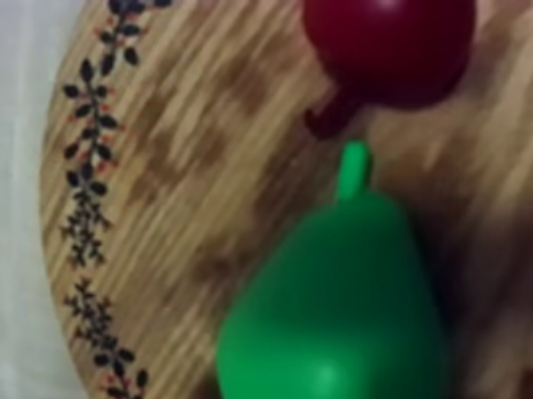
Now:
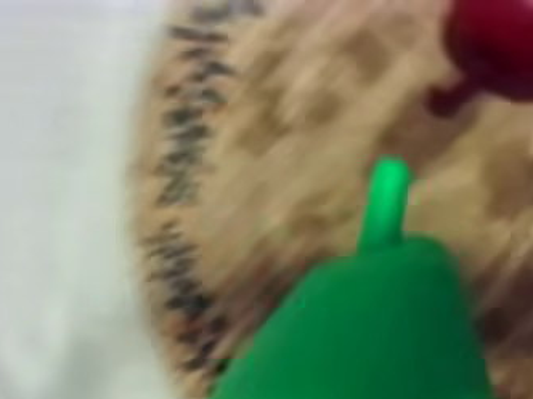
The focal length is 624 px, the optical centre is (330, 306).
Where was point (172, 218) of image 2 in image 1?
[84, 278]
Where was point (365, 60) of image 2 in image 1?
[246, 90]
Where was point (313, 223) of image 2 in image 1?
[217, 267]
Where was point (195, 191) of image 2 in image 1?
[98, 249]
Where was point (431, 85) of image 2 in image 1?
[308, 107]
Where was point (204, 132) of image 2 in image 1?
[99, 189]
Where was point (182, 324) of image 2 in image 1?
[111, 378]
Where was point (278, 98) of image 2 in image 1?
[168, 144]
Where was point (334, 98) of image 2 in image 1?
[222, 135]
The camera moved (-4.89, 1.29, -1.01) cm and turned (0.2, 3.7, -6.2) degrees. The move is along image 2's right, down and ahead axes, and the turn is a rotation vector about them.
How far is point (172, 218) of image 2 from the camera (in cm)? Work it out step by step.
Match in image 1: (84, 278)
Lens distortion: too large to triangulate
Estimated depth ≈ 24.1 cm
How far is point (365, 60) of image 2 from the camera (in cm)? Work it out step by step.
Match in image 1: (246, 90)
Lens distortion: too large to triangulate
Estimated depth ≈ 22.0 cm
